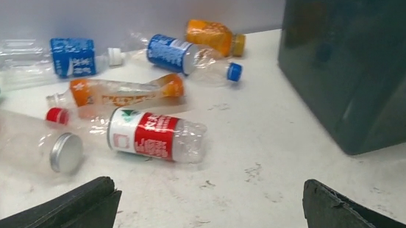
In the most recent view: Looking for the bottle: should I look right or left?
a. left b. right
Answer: a
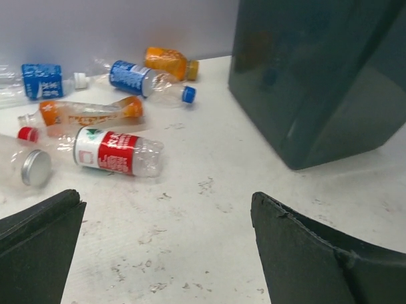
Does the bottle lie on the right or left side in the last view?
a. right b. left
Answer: b
